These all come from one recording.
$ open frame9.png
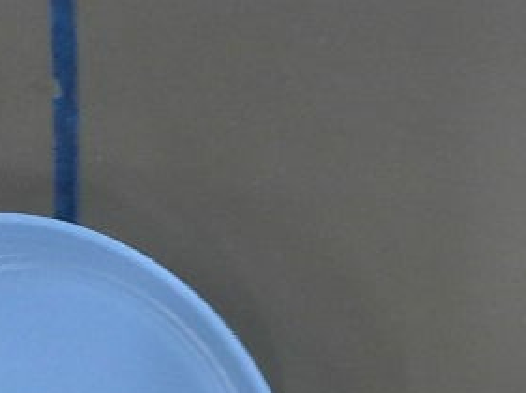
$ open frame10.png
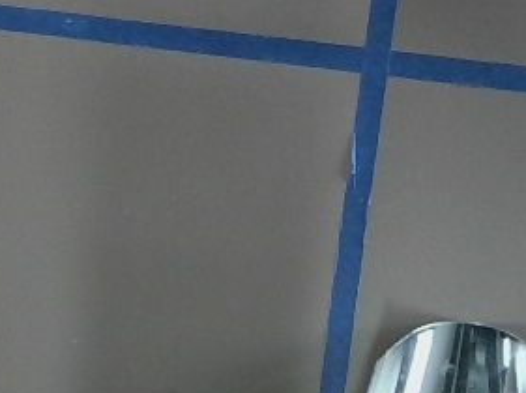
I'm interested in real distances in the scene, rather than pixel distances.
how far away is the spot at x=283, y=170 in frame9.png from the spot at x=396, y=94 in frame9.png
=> About 4.6 cm, straight-line.
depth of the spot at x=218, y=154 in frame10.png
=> I'd say 34.5 cm.
